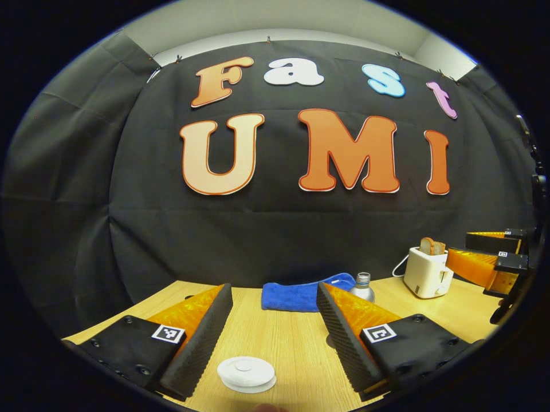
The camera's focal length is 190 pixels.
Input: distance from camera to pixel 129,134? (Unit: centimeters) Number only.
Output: 54.6
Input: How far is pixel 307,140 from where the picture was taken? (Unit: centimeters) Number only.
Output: 55.6
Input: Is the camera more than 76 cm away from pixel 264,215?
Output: no
